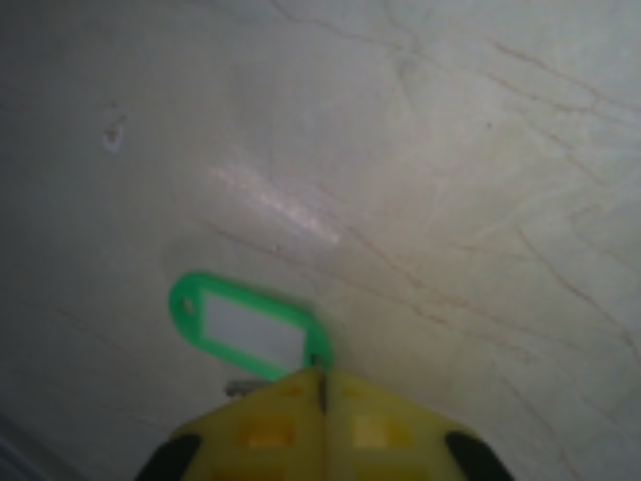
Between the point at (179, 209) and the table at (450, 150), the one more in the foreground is the table at (450, 150).
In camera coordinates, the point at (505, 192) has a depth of 2.8 inches.
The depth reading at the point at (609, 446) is 3.2 inches.
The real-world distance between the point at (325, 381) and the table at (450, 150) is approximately 2.0 inches.
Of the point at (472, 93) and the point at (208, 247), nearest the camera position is the point at (472, 93).
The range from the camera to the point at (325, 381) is 3.2 inches.
